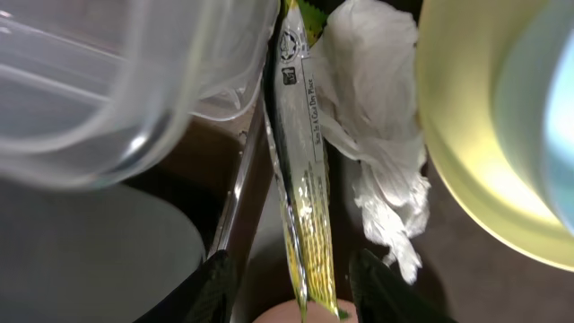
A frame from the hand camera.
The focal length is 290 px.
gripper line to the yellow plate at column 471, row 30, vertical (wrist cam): up 6.9 cm
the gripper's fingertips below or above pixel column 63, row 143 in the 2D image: below
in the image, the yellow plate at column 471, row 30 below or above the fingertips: above
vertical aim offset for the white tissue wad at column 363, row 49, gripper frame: up 6.2 cm
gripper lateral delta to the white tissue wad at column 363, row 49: right 2.9 cm
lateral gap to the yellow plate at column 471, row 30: right 7.4 cm
